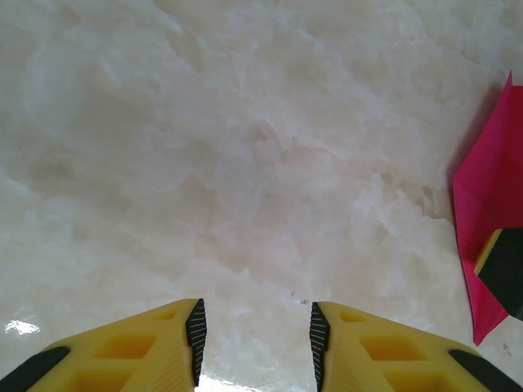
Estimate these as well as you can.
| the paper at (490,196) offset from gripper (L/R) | 7.1 in right |
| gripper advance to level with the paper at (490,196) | 6.1 in |
